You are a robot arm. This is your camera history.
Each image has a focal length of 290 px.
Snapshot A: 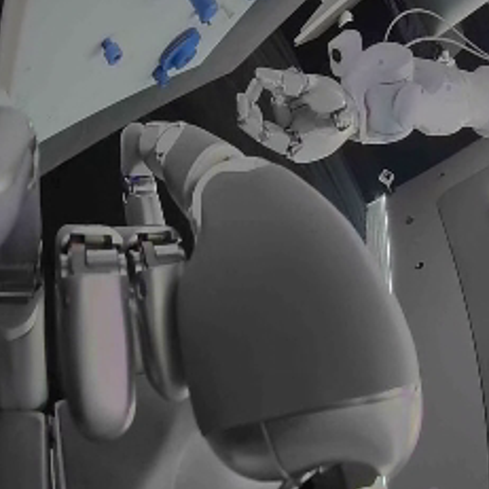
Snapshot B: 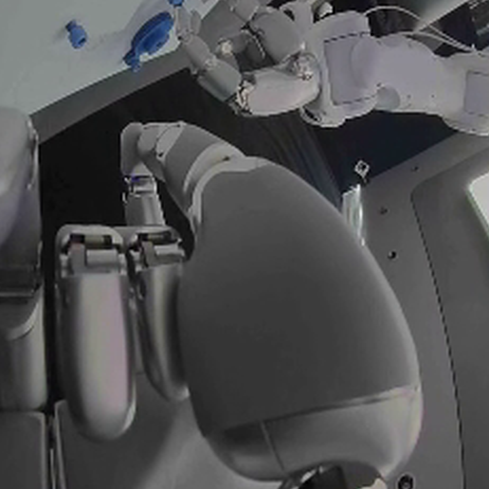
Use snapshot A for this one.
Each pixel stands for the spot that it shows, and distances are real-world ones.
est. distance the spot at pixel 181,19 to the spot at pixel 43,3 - 18.1 cm
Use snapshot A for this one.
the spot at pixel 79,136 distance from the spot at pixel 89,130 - 2.0 cm
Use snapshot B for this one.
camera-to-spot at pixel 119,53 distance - 27.9 cm
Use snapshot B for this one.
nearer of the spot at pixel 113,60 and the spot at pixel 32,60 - the spot at pixel 32,60
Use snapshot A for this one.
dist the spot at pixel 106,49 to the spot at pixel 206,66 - 41.1 cm
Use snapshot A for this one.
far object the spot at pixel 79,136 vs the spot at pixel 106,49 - the spot at pixel 79,136
